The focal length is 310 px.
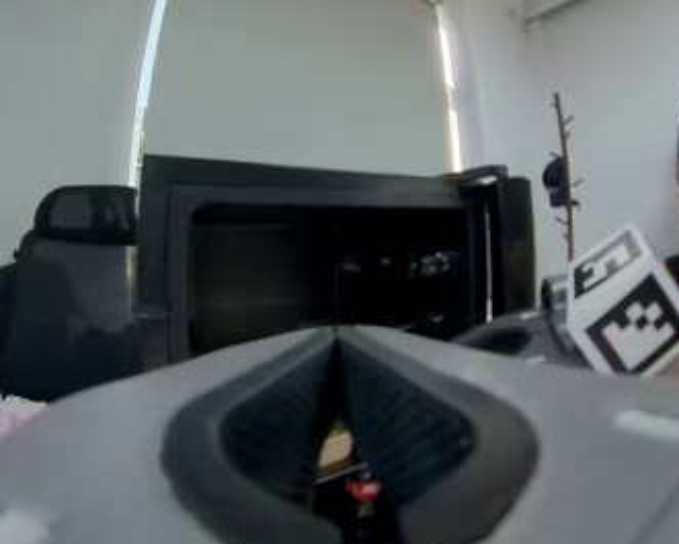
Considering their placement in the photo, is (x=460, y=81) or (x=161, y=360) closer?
(x=161, y=360)

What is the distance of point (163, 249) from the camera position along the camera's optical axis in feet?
0.731

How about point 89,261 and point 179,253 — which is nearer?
point 179,253

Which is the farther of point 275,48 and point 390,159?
point 390,159

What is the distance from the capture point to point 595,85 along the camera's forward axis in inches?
71.11

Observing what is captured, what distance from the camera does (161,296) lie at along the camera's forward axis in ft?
0.744

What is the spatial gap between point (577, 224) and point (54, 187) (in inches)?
131.85

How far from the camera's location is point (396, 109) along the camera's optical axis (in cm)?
163.5

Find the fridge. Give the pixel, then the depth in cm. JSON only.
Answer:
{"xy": [314, 251], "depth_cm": 62.4}

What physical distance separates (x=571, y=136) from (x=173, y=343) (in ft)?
9.891

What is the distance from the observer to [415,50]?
166.2 centimetres

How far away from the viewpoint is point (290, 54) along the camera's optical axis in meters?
1.248

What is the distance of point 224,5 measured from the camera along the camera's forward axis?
1.034 meters

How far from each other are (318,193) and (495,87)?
2270mm

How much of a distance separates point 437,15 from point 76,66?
2373mm

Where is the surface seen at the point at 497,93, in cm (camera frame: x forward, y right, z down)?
(184.1, 117.6, -121.2)

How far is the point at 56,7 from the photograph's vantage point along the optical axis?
674mm

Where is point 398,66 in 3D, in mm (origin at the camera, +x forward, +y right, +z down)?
(1608, 394, -1242)
